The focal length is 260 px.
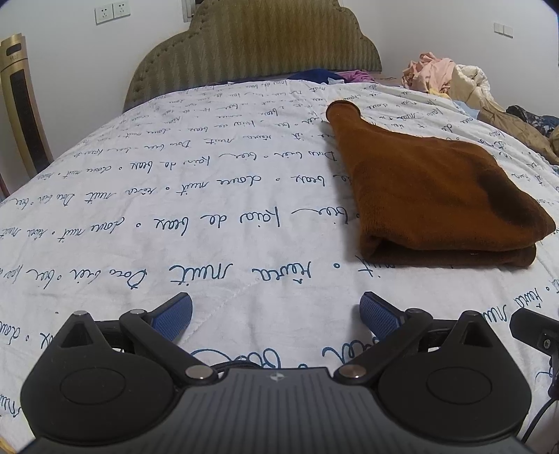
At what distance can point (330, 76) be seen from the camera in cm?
108.7

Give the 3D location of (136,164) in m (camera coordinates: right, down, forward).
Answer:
(-0.197, -0.095, 0.320)

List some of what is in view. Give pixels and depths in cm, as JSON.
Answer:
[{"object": "olive padded headboard", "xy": [259, 42], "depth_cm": 119.1}, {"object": "brown knit garment", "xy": [430, 196], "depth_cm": 19.5}]

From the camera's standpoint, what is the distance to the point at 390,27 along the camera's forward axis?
1.666 m

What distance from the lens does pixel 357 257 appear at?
18.4 centimetres

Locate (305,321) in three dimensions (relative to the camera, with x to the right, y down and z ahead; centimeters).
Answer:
(1.6, 5.2, 14.5)

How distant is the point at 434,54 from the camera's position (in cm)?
152.1

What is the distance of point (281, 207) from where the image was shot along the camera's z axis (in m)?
0.239

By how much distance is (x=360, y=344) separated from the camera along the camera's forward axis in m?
0.131

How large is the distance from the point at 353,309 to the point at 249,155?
0.806ft

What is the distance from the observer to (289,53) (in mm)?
1346

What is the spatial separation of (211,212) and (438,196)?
0.206 metres

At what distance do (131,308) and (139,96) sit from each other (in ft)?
3.930

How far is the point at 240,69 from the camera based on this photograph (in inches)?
48.37

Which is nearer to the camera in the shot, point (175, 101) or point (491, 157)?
point (491, 157)

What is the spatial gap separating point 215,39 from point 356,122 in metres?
1.186

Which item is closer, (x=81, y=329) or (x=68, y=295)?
(x=81, y=329)
